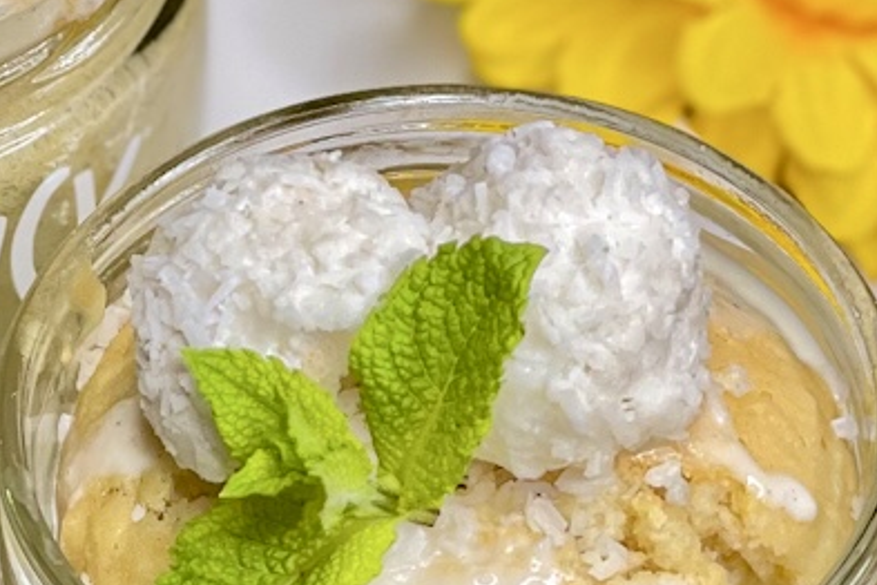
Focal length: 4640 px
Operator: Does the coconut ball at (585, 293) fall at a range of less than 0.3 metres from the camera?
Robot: No.
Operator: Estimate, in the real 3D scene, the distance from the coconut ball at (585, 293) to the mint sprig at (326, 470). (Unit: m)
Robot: Approximately 0.028 metres.
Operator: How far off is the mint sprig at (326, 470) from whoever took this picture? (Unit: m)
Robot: Approximately 0.411 metres.
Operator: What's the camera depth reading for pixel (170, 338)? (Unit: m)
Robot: Approximately 0.424 metres.
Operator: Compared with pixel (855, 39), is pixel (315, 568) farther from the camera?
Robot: No.
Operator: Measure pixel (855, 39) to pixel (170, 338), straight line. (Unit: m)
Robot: Approximately 0.139 metres.
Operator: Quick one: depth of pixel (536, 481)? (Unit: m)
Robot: Approximately 0.424 metres.
